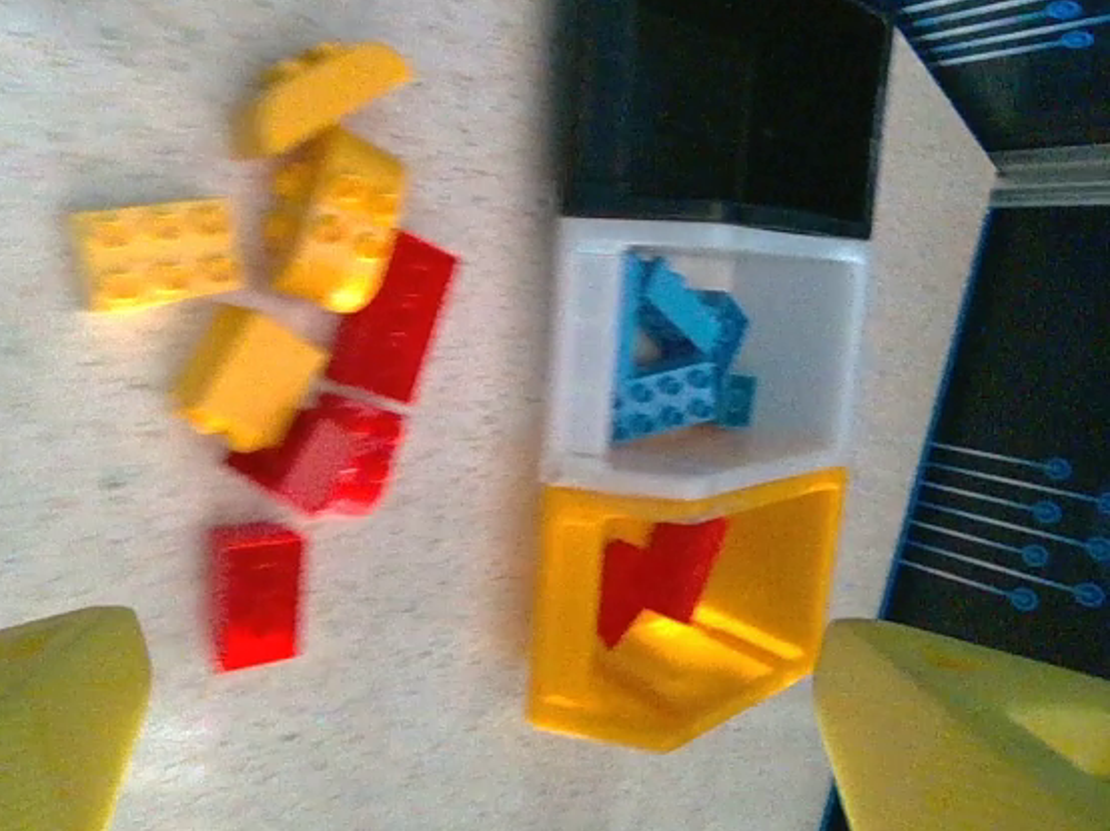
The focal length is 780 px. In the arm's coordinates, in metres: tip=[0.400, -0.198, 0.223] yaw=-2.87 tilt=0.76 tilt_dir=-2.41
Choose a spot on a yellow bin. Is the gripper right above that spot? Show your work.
Yellow bin: at (574, 651)
Going straight down, the gripper lands at: (65, 396)
Error right in the picture ≈ 0.198 m
Error up in the picture ≈ -0.141 m
Picture right, in the arm's axes = (cos(yaw), sin(yaw)) = (cos(-2.87), sin(-2.87)) = (-0.963, -0.268)
Picture up, in the arm's axes = (-sin(yaw), cos(yaw)) = (0.268, -0.963)
Move = error right · picture right + error up · picture up = 0.198 · (-0.963, -0.268) + (-0.141) · (0.268, -0.963) = (-0.228, 0.083) m
New position = tip + move = (0.400, -0.198) + (-0.228, 0.083) = (0.172, -0.115) m
Distance to move = √((-0.228)² + 0.083²) = 0.243 m
Lined up (within 0.02 m)? 0.243 ≥ 0.02, so no
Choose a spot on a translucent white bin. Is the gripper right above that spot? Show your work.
Translucent white bin: at (586, 371)
Going straight down, the gripper lands at: (65, 396)
Error right in the picture ≈ 0.201 m
Error up in the picture ≈ -0.007 m (as if seen from straight overhead; perspective puts the point's pixel above the landing spot)
Picture right, in the arm's axes = (cos(yaw), sin(yaw)) = (cos(-2.87), sin(-2.87)) = (-0.963, -0.268)
Picture up, in the arm's axes = (-sin(yaw), cos(yaw)) = (0.268, -0.963)
Move = error right · picture right + error up · picture up = 0.201 · (-0.963, -0.268) + (-0.007) · (0.268, -0.963) = (-0.195, -0.047) m
New position = tip + move = (0.400, -0.198) + (-0.195, -0.047) = (0.205, -0.245) m
Distance to move = √((-0.195)² + (-0.047)²) = 0.201 m
Lined up (within 0.02 m)? 0.201 ≥ 0.02, so no
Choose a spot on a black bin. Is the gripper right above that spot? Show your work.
Black bin: at (600, 71)
Going straight down, the gripper lands at: (65, 396)
Error right in the picture ≈ 0.207 m
Error up in the picture ≈ 0.121 m
Picture right, in the arm's axes = (cos(yaw), sin(yaw)) = (cos(-2.87), sin(-2.87)) = (-0.963, -0.268)
Picture up, in the arm's axes = (-sin(yaw), cos(yaw)) = (0.268, -0.963)
Move = error right · picture right + error up · picture up = 0.207 · (-0.963, -0.268) + 0.121 · (0.268, -0.963) = (-0.167, -0.172) m
New position = tip + move = (0.400, -0.198) + (-0.167, -0.172) = (0.233, -0.370) m
Distance to move = √((-0.167)² + (-0.172)²) = 0.240 m
Lined up (within 0.02 m)? 0.240 ≥ 0.02, so no
